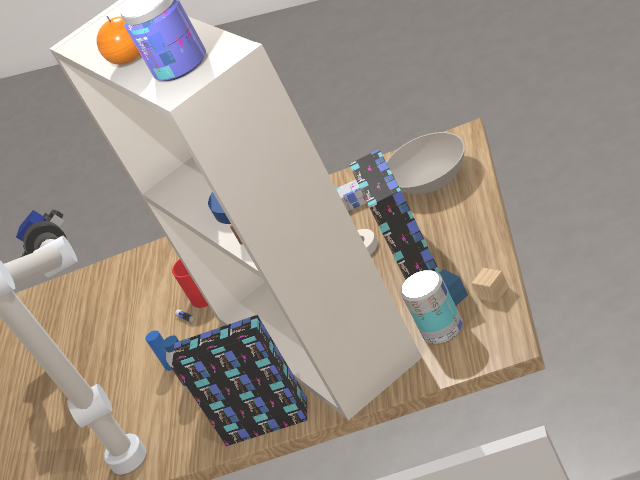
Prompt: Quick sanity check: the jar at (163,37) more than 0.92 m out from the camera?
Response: Yes

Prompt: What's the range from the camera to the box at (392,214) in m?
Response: Approx. 2.30 m

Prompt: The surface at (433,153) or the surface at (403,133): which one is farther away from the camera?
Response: The surface at (403,133)

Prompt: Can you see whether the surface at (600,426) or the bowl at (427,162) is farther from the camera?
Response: The surface at (600,426)

